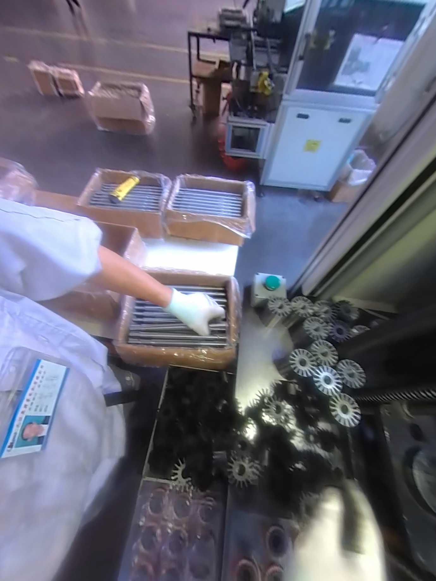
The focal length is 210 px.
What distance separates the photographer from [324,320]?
473mm

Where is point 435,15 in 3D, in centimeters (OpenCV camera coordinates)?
(125.1, -157.9, 119.6)

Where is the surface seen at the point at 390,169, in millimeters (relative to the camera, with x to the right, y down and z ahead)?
(221, -155, 268)

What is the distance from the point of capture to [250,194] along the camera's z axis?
807 millimetres

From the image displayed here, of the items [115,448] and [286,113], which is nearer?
[115,448]

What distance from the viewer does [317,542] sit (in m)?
0.213

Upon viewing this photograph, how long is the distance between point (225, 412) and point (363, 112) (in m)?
2.395

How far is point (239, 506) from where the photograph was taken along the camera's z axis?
36.3cm

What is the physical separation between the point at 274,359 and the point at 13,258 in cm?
49.2

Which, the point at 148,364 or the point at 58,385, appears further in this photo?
the point at 148,364

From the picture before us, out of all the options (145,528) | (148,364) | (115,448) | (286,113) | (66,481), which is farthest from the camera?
(286,113)

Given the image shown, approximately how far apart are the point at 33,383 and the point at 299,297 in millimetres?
485

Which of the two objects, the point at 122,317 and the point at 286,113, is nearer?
the point at 122,317

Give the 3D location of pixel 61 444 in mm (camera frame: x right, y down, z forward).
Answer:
(-197, 193, 262)

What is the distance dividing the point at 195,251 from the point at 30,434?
679 millimetres

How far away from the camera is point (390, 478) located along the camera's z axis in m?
0.366

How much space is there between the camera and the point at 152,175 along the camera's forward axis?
0.809 m

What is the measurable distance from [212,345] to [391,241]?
0.401m

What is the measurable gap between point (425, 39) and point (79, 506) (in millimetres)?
2555

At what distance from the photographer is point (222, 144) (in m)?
2.189

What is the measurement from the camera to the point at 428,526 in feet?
0.957

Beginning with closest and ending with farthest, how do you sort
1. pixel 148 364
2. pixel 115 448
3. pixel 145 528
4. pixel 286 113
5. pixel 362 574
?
pixel 362 574, pixel 145 528, pixel 115 448, pixel 148 364, pixel 286 113

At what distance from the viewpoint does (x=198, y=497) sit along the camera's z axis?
1.271 ft
